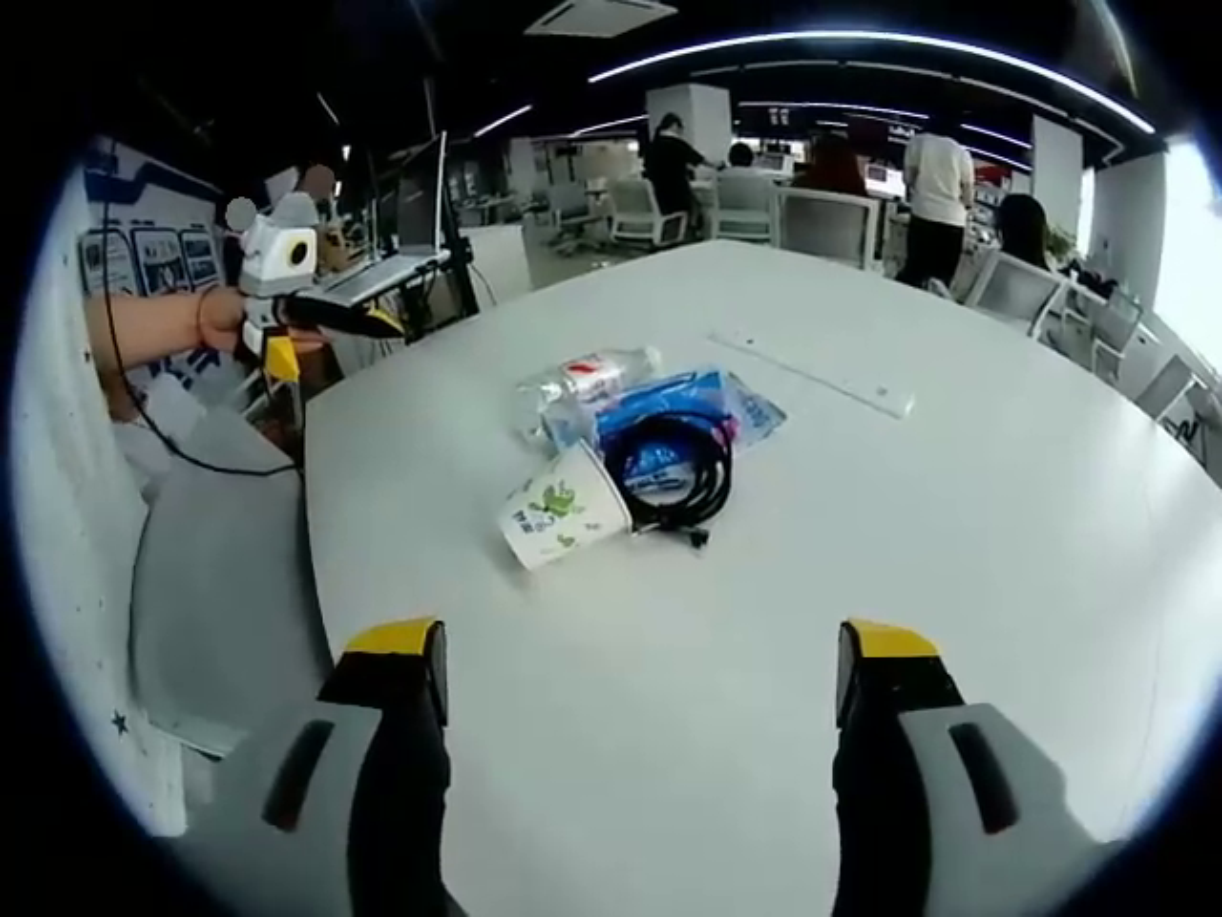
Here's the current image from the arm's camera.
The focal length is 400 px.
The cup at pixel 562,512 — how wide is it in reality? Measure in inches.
2.2
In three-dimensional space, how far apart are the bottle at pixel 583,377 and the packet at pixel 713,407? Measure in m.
0.133
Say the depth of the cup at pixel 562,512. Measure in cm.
25.9
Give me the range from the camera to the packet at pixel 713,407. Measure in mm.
366
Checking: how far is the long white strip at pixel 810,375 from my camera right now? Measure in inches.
18.1
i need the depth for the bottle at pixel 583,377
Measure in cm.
39.9
